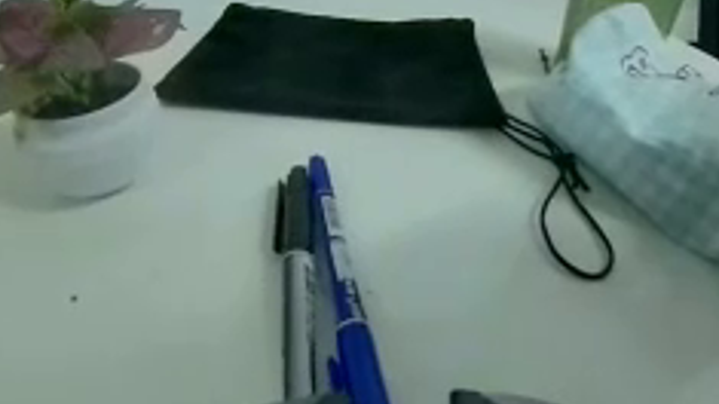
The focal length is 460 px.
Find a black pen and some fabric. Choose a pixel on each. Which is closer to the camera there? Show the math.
Black pen: pixel (292, 209), depth ~ 17.2 cm
Fabric: pixel (264, 62), depth ~ 27.8 cm
Depths: 17.2 < 27.8
Closer to the camera: black pen
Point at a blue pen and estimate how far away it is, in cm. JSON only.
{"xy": [353, 371], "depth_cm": 12.2}
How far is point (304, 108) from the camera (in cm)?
24.3
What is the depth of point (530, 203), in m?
0.20
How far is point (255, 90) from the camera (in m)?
0.25
